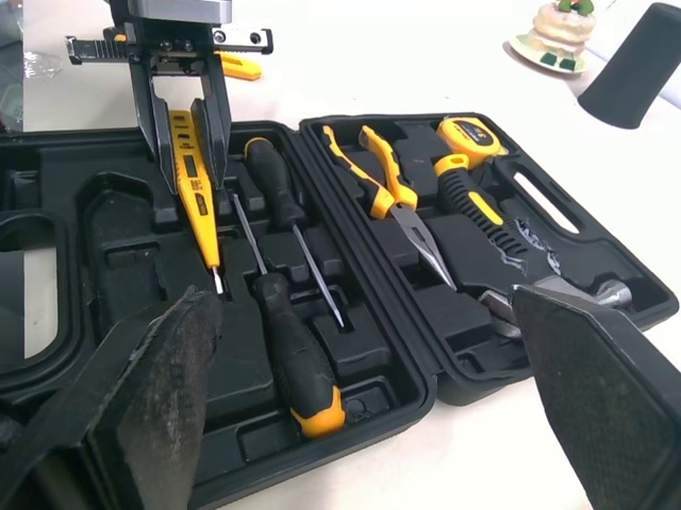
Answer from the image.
Identify whichever of point (x=286, y=160) and point (x=619, y=181) lies farther from the camera.
point (x=619, y=181)
Check whether the distance from the camera to point (x=311, y=438) is below 10 cm. (yes/no)
No
How far away does point (x=402, y=453) sit from the point where this was shot?
Looks like 19.3 cm.
